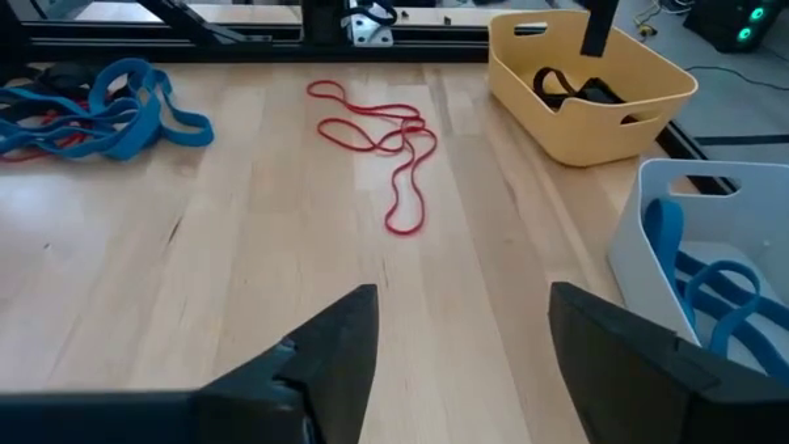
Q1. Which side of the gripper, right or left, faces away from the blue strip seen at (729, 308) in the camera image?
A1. left

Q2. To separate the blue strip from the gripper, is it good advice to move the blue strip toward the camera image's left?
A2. no

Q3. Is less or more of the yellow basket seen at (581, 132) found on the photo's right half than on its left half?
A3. more

